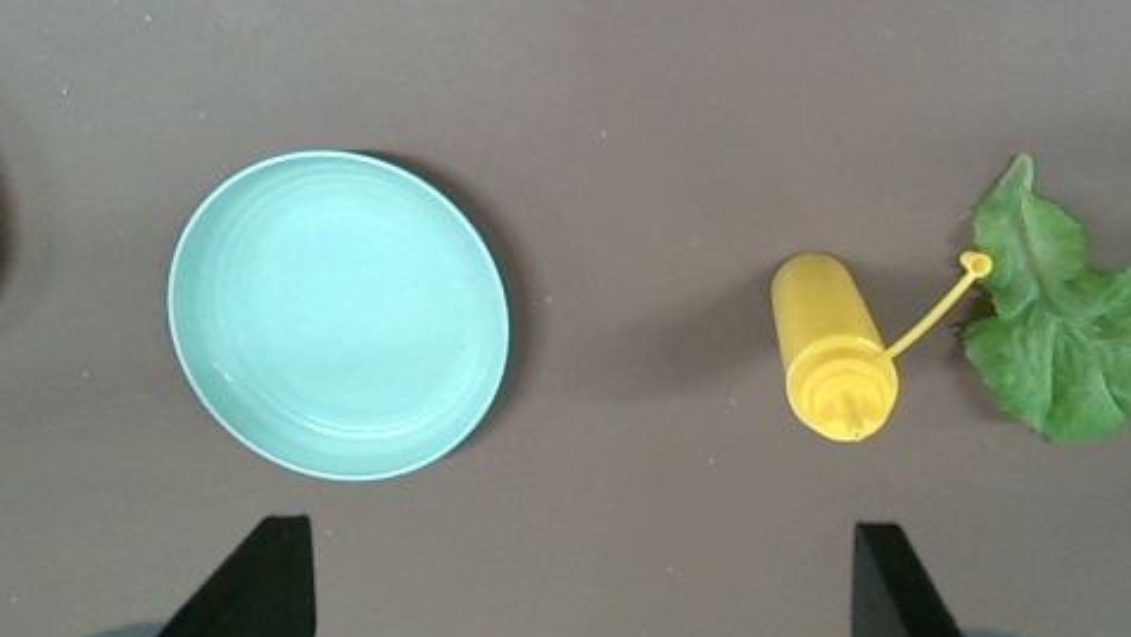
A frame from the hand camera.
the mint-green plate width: 20 cm.
